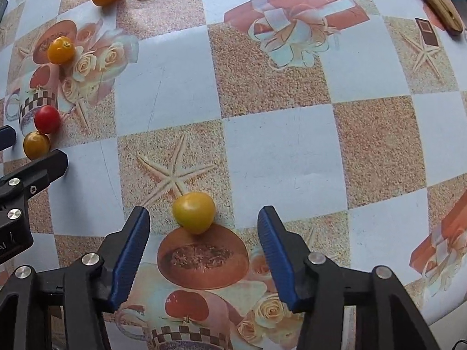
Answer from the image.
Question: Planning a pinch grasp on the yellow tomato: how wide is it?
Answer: 2.1 centimeters or so.

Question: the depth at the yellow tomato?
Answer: I'd say 11.6 centimeters.

